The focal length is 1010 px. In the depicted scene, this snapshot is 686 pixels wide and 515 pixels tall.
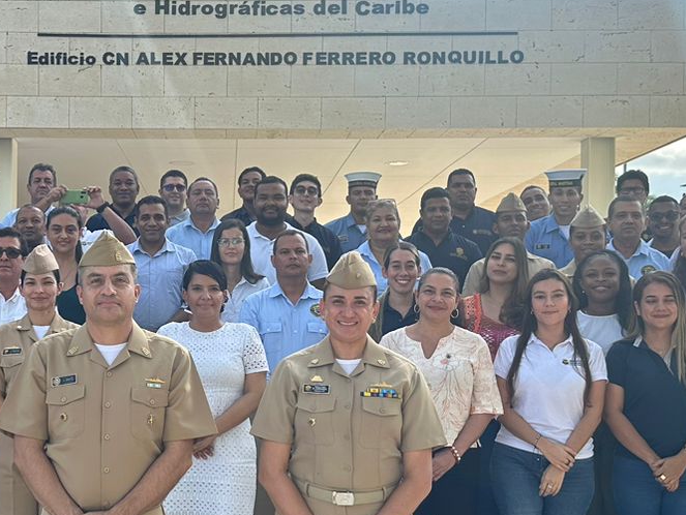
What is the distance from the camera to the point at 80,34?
1137 centimetres

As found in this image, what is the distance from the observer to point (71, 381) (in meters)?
3.26

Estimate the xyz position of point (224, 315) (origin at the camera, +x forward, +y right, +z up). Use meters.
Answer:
(5.53, -0.66, -0.32)

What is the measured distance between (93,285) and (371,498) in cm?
117

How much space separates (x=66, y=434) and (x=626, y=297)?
2.94 metres

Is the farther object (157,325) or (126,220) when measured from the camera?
(126,220)

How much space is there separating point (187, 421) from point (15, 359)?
1454mm

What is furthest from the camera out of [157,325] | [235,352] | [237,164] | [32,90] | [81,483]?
[237,164]

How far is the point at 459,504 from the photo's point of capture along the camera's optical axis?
15.1 ft

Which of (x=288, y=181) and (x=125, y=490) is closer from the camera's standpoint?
(x=125, y=490)

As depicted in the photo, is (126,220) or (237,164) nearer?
(126,220)

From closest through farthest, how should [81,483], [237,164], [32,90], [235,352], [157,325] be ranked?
[81,483] → [235,352] → [157,325] → [32,90] → [237,164]

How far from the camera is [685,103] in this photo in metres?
12.1

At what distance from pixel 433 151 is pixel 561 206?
582 cm

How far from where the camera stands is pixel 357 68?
11.8 meters

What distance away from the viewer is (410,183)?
50.1ft

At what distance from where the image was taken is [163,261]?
605cm

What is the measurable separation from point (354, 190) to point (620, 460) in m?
2.59

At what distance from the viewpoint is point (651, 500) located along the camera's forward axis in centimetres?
475

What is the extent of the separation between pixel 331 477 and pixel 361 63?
892 cm

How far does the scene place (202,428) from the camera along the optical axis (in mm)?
3349

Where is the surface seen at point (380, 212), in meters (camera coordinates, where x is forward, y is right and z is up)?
(5.93, 0.20, 0.26)

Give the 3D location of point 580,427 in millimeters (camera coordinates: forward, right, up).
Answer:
(4693, 1039, -764)
